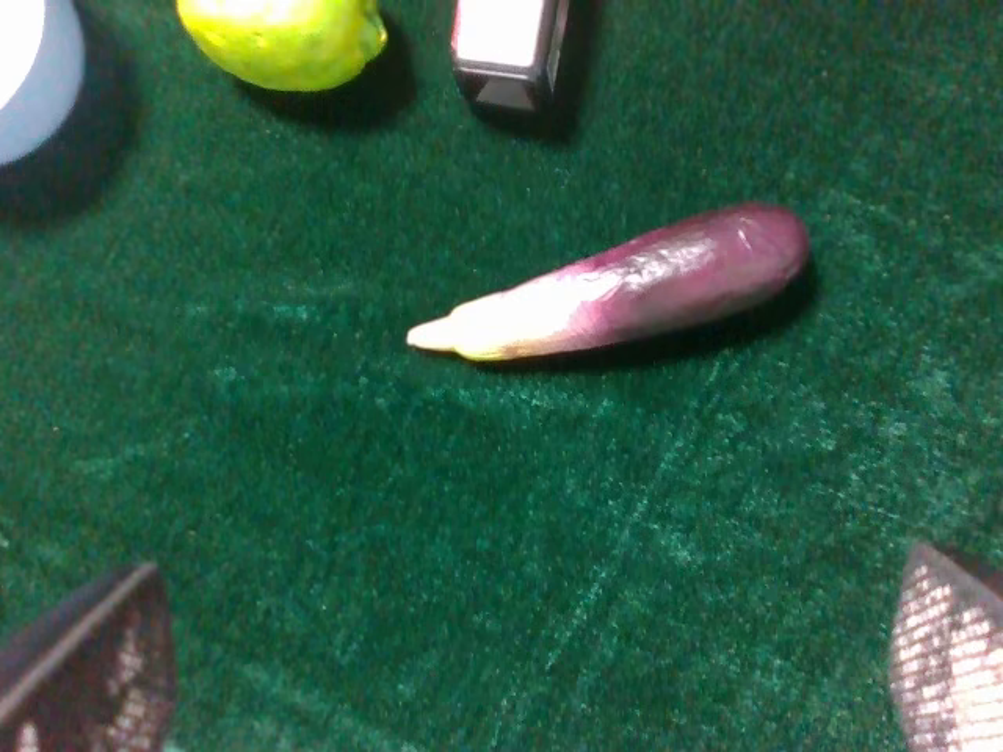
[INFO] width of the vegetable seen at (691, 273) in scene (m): 0.038
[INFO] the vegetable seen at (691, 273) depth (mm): 390
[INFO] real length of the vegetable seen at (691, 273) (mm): 153
